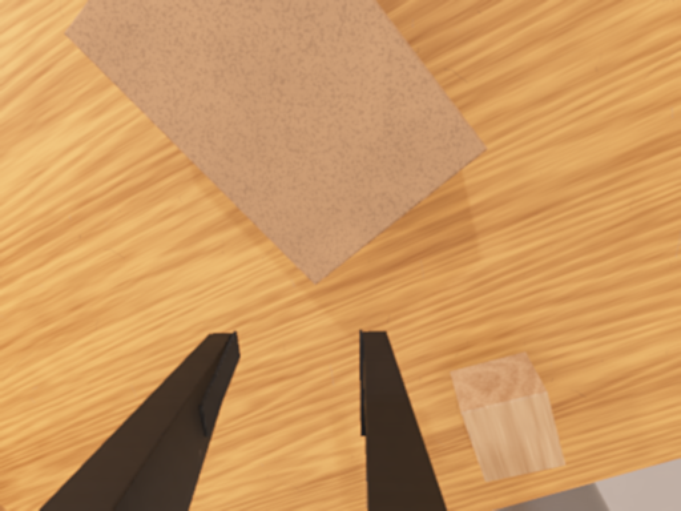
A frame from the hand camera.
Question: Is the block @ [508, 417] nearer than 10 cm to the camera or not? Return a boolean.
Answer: false

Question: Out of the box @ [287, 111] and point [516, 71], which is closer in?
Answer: the box @ [287, 111]

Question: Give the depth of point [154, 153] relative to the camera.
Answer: 20.1 cm

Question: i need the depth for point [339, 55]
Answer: 12.3 cm

